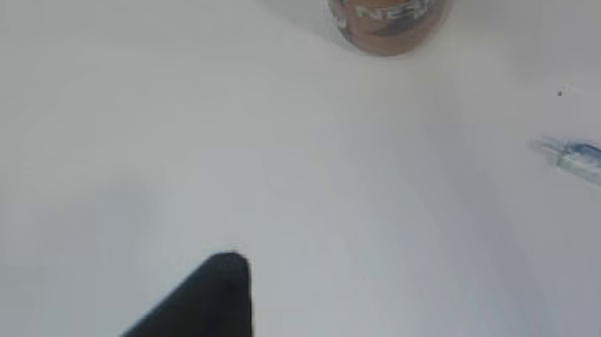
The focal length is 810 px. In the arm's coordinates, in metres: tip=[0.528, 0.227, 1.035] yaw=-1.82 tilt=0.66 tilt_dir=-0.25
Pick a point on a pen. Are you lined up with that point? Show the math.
Pen: pixel (600, 167)
Spot straight below the gripper: (424, 333)
Offset right in the picture: about 0.082 m
Offset up in the picture: about 0.075 m
Picture right, in the arm's axes = (cos(yaw), sin(yaw)) = (cos(-1.82), sin(-1.82)) = (-0.247, -0.969)
Picture up, in the arm's axes = (-sin(yaw), cos(yaw)) = (0.969, -0.247)
Move = offset right * picture right + offset up * picture up = 0.082 * (-0.247, -0.969) + 0.075 * (0.969, -0.247) = (0.052, -0.098) m
New position = tip + move = (0.528, 0.227) + (0.052, -0.098) = (0.580, 0.129) m
Distance to move = sqrt(0.052^2 + (-0.098)^2) = 0.111 m
Lined up (within 0.02 m)? 0.111 >= 0.02, so no
